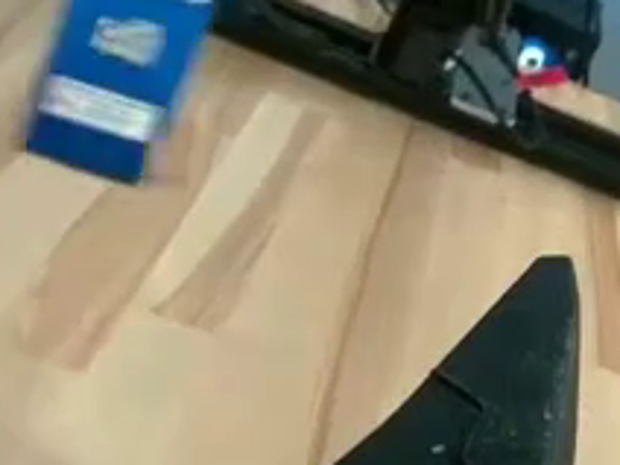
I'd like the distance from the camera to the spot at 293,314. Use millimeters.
494mm
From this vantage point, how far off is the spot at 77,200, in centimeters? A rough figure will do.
52cm
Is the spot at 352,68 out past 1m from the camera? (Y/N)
N
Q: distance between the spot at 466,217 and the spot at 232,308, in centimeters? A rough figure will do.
19cm
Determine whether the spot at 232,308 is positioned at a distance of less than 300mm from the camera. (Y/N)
N
